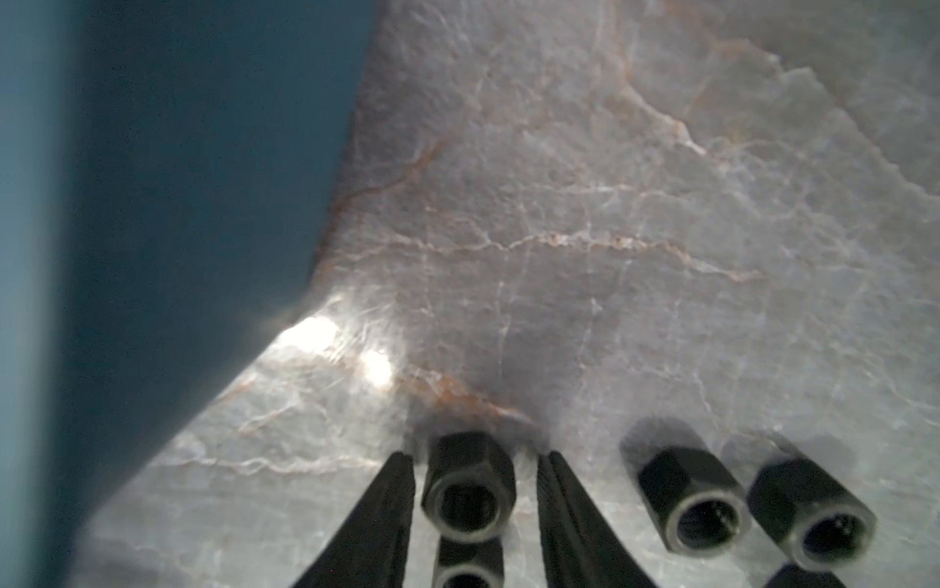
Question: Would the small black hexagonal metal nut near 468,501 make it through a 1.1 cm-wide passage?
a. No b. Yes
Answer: a. No

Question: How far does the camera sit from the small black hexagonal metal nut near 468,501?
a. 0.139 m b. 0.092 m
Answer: b. 0.092 m

